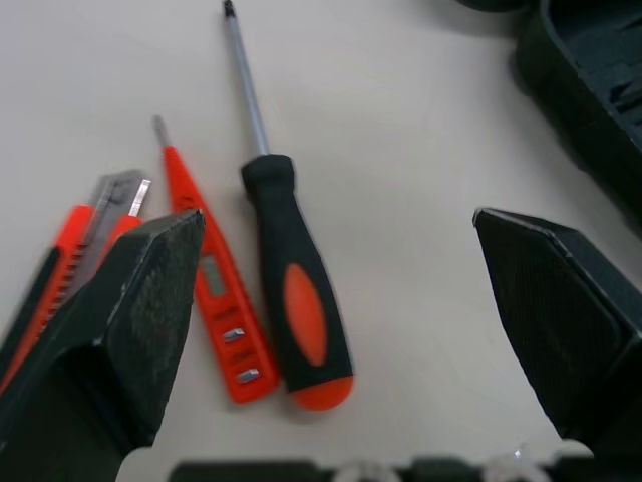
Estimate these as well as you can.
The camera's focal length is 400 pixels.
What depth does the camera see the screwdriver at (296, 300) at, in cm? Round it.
15 cm
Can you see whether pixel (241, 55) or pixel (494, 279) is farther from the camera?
pixel (241, 55)
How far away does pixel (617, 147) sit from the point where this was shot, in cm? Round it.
16 cm
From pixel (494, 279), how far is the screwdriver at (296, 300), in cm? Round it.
8 cm
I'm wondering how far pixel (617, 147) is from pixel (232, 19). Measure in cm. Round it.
20 cm
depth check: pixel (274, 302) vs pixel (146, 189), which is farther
pixel (146, 189)
